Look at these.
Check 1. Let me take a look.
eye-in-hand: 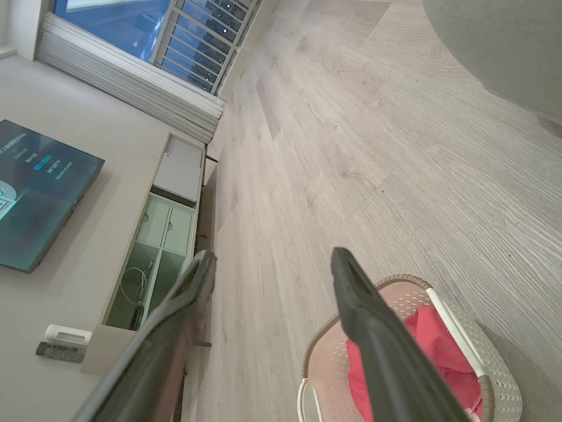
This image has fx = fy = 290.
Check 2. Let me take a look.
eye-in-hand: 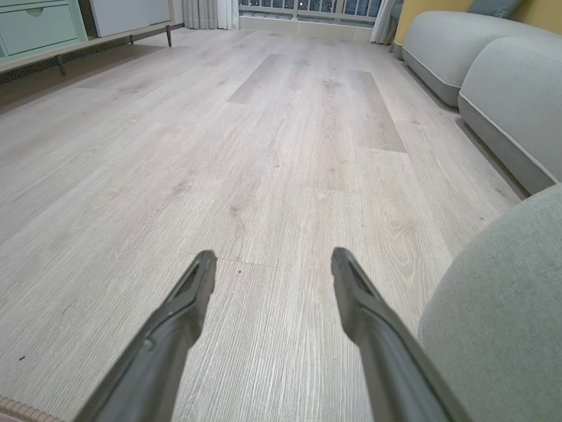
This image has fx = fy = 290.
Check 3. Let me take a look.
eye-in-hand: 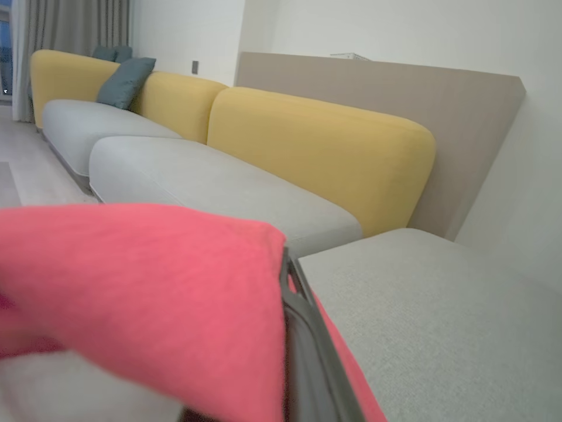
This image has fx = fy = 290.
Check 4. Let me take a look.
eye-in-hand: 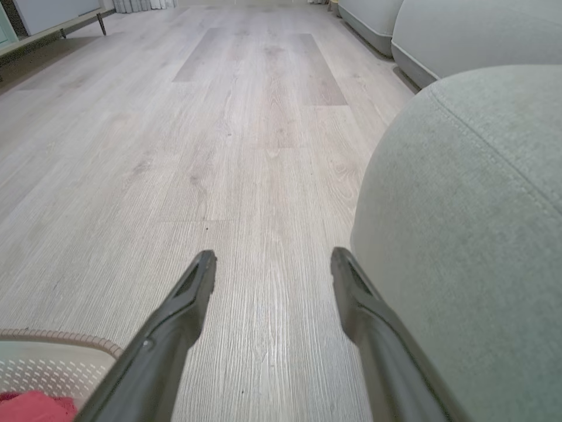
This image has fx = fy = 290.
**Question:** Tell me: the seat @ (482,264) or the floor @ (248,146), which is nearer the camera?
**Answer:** the seat

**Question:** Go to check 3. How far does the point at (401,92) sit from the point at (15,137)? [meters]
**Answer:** 2.86 m

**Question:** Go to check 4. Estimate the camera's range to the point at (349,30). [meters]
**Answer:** 2.07 m

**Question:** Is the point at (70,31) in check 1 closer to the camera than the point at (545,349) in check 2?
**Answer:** no

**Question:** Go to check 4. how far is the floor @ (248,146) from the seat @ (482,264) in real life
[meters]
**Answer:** 0.79 m

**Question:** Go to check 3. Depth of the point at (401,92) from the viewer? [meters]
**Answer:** 1.24 m

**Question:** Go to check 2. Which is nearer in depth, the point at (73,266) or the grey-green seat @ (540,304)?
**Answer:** the grey-green seat @ (540,304)

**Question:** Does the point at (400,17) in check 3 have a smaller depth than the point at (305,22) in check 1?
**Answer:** yes

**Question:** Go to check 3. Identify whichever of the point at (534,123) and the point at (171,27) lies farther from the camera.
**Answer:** the point at (171,27)

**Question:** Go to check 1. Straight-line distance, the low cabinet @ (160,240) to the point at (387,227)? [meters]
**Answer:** 1.36 m

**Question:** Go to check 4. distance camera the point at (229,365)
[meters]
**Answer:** 0.43 m

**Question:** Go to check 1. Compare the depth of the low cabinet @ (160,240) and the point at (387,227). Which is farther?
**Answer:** the low cabinet @ (160,240)

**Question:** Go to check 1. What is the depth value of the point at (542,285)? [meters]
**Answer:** 0.42 m

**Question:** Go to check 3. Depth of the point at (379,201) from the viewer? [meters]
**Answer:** 1.02 m

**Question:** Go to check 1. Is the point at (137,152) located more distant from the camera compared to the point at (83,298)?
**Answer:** yes

